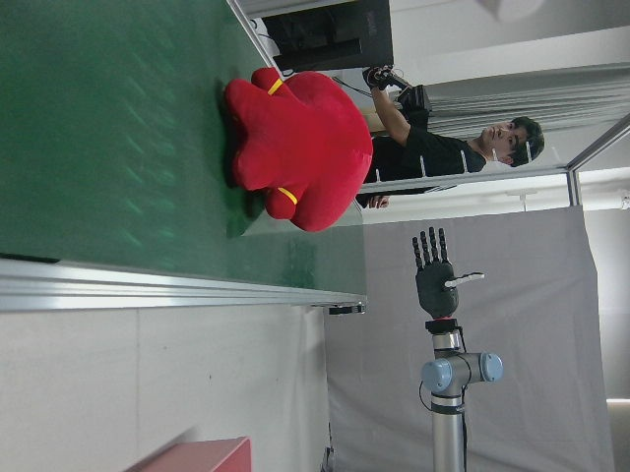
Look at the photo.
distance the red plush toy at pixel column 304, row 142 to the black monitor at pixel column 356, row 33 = 93.8cm
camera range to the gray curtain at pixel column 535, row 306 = 155.5cm
